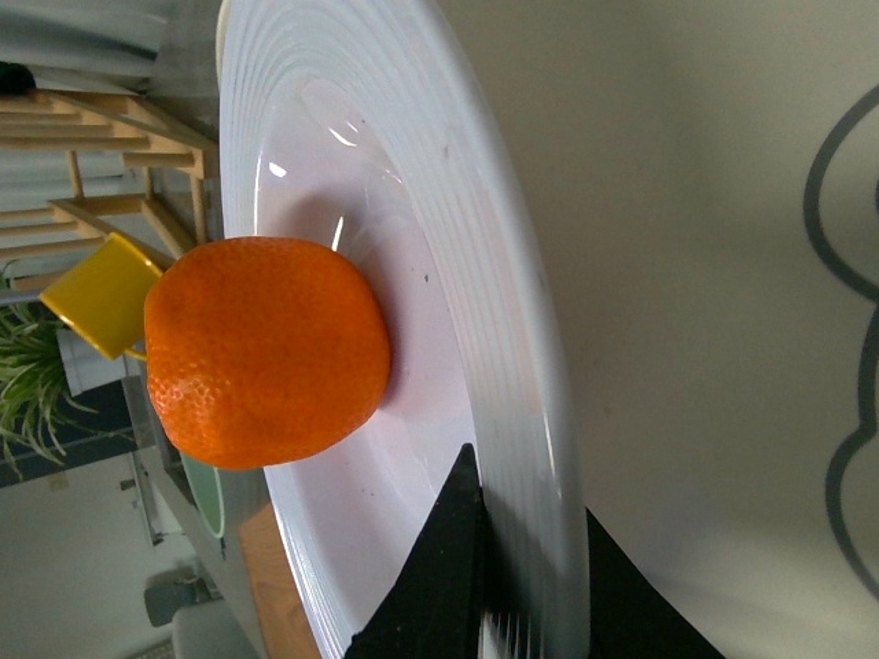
Quick one: the orange near [269, 343] narrower than 8 centimeters?
1. Yes
2. No
1.

Should the orange near [269, 343] be moved right or left so that it lands in the horizontal middle of the photo?
1. left
2. right
2.

Using the orange near [269, 343] as the origin, is the plate near [361, 147] up or down along the image's vertical axis?
1. down
2. up
2.

